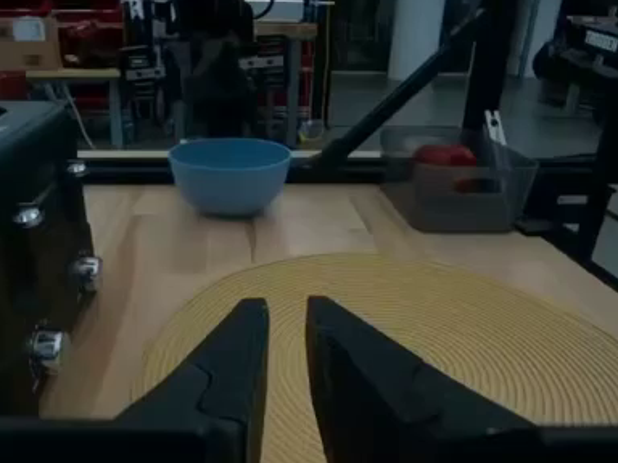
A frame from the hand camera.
Distance to pixel (407, 87) exceeds distance to pixel (535, 233) by how much? (in inches)
Answer: 4.1
I want the one farther from the camera, pixel (607, 127) or pixel (148, 410).
Answer: pixel (607, 127)
What is the distance between pixel (407, 87) and pixel (242, 401), measured point to point? (in inches)
Answer: 28.9
Report the depth value at pixel (242, 401). (in inches)
Answer: 2.5
Please report the distance between the lens and pixel (464, 439). (in inches)
Answer: 2.0
Find the depth of pixel (327, 428). (in inches)
Answer: 3.6
Estimate, in the real 3D scene, the distance from pixel (464, 439) to pixel (535, 233). (in inches)
Answer: 25.3
What is the direct line distance between pixel (327, 428) and pixel (607, 127)? (in inches)
Answer: 35.5
